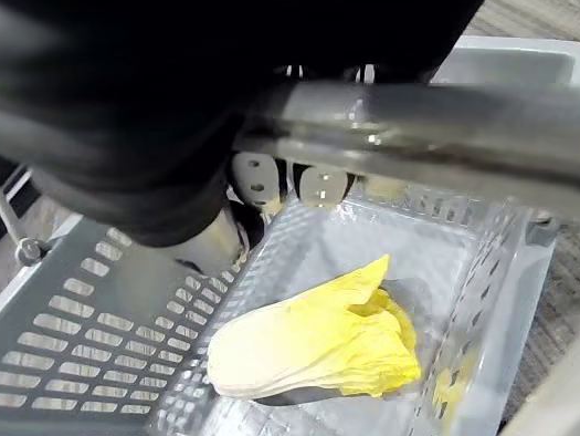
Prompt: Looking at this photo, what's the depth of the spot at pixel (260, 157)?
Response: It's about 8.2 cm away.

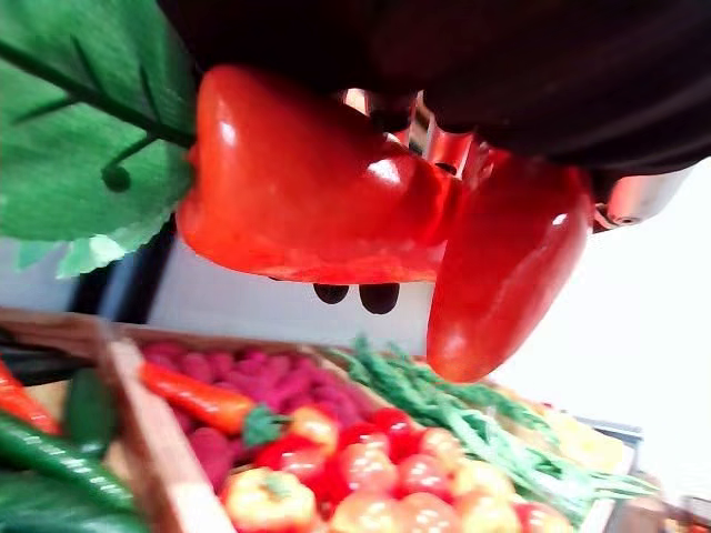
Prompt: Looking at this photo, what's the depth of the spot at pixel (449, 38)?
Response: It's about 5.1 cm away.

